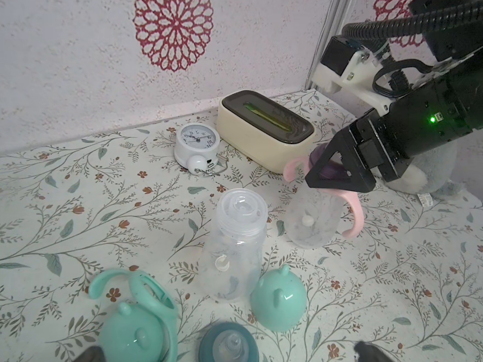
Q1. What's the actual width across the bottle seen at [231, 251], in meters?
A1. My estimate is 0.062 m.

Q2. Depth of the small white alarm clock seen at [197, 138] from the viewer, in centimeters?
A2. Close to 48.5 cm.

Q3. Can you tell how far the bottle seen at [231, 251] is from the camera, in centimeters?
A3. 27.7 cm.

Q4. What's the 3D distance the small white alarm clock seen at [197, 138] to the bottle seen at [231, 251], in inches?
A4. Around 10.7 in.

